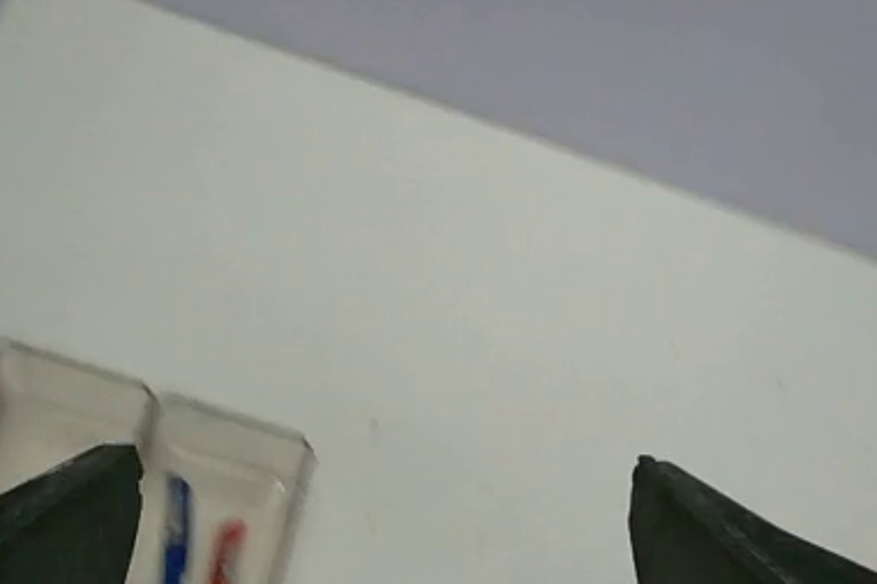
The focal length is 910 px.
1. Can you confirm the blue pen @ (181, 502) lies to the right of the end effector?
No.
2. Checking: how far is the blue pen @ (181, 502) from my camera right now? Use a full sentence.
From where the picture was taken, the blue pen @ (181, 502) is about 17.9 in away.
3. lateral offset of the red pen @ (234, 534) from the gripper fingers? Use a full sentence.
The lateral move that lines the hand up with the red pen @ (234, 534) is 3.4 in left.
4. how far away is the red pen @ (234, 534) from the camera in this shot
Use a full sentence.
Looking through the camera, the red pen @ (234, 534) is about 18.1 in away.
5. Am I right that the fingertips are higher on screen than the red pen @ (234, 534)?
Yes.
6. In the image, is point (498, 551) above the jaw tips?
No.
